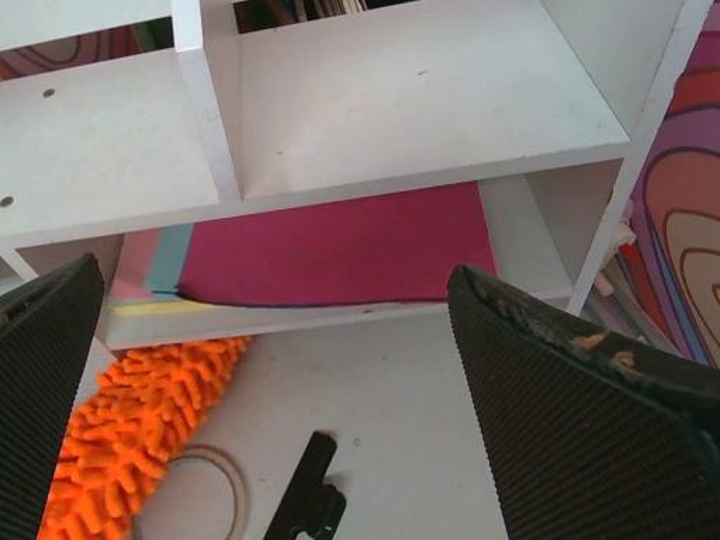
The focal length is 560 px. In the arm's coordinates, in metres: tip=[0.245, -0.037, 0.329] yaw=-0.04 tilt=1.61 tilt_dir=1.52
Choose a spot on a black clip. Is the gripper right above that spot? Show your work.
Black clip: pixel (314, 505)
Where the gripper would land: (316, 390)
Gap right in the picture ≈ -0.037 m
Gap up in the picture ≈ 0.020 m, after correcting for the viewing angle (in raw pixels, the point is below the landing spot)
Picture right, in the arm's axes = (cos(yaw), sin(yaw)) = (cos(-0.04), sin(-0.04)) = (0.999, -0.040)
Picture up, in the arm's axes = (-sin(yaw), cos(yaw)) = (0.040, 0.999)
Move = gap right * picture right + gap up * picture up = -0.037 * (0.999, -0.040) + 0.020 * (0.040, 0.999) = (-0.036, 0.021) m
New position = tip + move = (0.245, -0.037) + (-0.036, 0.021) = (0.209, -0.016) m
Distance to move = sqrt((-0.036)^2 + 0.021^2) = 0.042 m
Lined up (within 0.02 m)? 0.042 >= 0.02, so no
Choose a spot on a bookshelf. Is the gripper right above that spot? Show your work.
Bookshelf: pixel (526, 89)
Where the gripper would land: (316, 390)
Gap right in the picture ≈ 0.114 m
Gap up in the picture ≈ 0.147 m
Picture right, in the arm's axes = (cos(yaw), sin(yaw)) = (cos(-0.04), sin(-0.04)) = (0.999, -0.040)
Picture up, in the arm's axes = (-sin(yaw), cos(yaw)) = (0.040, 0.999)
Move = gap right * picture right + gap up * picture up = 0.114 * (0.999, -0.040) + 0.147 * (0.040, 0.999) = (0.120, 0.142) m
New position = tip + move = (0.245, -0.037) + (0.120, 0.142) = (0.365, 0.105) m
Distance to move = sqrt(0.120^2 + 0.142^2) = 0.186 m
Lined up (within 0.02 m)? 0.186 >= 0.02, so no
